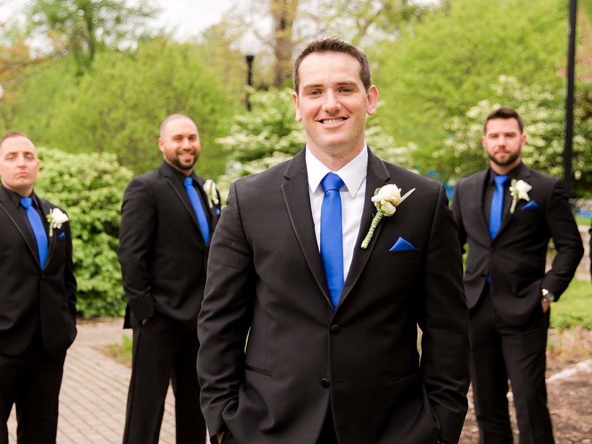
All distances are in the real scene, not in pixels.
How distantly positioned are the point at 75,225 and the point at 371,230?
466 inches

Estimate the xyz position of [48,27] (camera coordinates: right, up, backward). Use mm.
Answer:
(-10711, 8406, -38238)

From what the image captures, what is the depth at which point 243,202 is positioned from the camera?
3020mm

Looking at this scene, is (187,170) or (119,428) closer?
(187,170)

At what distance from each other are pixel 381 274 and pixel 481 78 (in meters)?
22.8

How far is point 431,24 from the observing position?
25614 millimetres

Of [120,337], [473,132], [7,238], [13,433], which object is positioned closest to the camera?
[7,238]

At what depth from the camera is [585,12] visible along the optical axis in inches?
1748

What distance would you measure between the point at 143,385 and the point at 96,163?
9.66 meters

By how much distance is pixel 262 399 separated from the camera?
9.58 ft

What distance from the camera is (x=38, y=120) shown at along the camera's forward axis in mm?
36115

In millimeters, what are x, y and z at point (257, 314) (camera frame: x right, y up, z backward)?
(-132, -317, -2999)

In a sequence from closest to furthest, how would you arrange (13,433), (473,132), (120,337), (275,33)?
(13,433) → (120,337) → (473,132) → (275,33)

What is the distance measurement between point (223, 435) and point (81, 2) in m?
36.8

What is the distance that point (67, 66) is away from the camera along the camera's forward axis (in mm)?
39029

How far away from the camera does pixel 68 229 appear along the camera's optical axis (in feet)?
19.1

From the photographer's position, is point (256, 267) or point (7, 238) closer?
point (256, 267)

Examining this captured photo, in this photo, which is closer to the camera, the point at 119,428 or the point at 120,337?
the point at 119,428

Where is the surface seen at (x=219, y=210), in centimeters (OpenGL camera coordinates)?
(-54, 8, -621)

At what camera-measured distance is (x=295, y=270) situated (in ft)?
9.47

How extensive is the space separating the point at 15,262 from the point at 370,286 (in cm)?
313

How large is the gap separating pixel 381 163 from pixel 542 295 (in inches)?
117

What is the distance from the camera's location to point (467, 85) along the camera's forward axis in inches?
961
